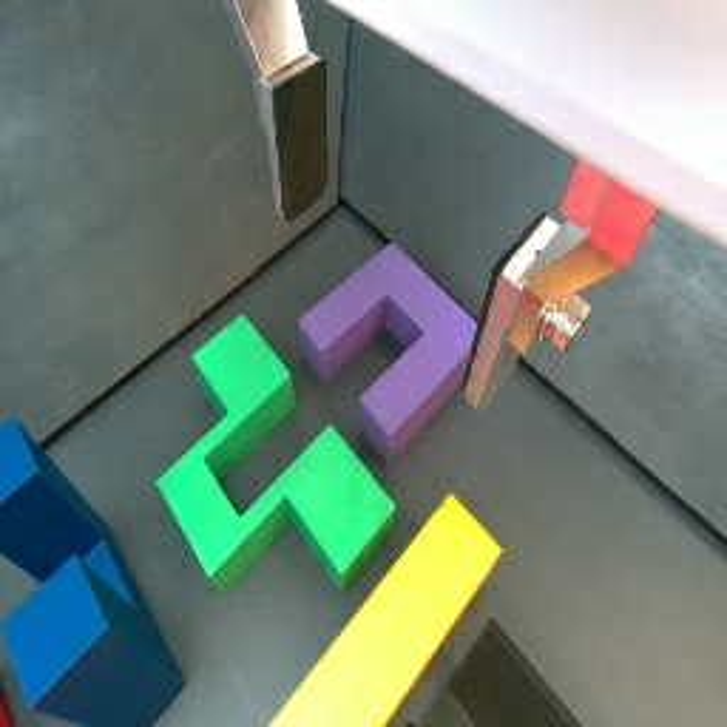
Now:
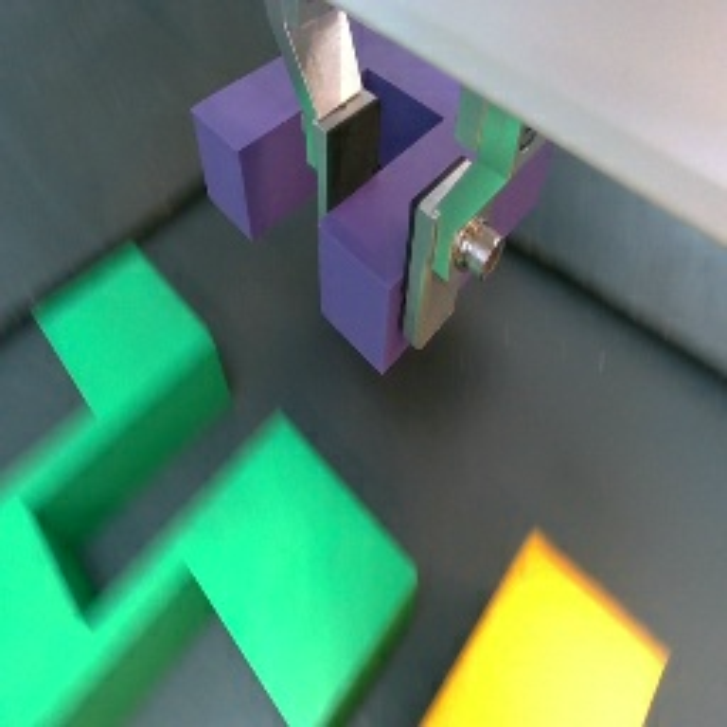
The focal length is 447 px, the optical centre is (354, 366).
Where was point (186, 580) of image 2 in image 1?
[284, 501]
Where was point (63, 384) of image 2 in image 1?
[198, 391]
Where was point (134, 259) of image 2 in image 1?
[243, 322]
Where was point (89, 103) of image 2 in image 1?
[210, 214]
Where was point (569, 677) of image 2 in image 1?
[458, 552]
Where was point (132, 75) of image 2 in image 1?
[235, 193]
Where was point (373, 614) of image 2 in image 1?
[373, 522]
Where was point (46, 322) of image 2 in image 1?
[198, 359]
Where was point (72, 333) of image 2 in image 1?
[213, 367]
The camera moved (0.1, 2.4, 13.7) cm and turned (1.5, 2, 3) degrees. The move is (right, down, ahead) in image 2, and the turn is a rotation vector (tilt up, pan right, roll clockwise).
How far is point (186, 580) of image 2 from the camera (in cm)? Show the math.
Same point in image 1: (284, 501)
Lens distortion: small, but non-square pixels can throw off triangulation
Estimated depth ≈ 13.0 cm
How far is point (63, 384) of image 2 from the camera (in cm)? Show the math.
Same point in image 1: (198, 391)
Lens distortion: small
Without the rotation = (198, 391) rotated by (-1.5, -2, -3) degrees = (182, 412)
Parallax in x = 182 - 63 = 119 px
Pixels from centre = 182 - 354 = -172 px
Depth = (focal length · move right - pixels from centre · move ahead) / parallax = (447 · 0.1 - (-172) · 13.7) / 119 = (44.7 - (-2356.4)) / 119 = 2401.1 / 119 = 20.2 cm
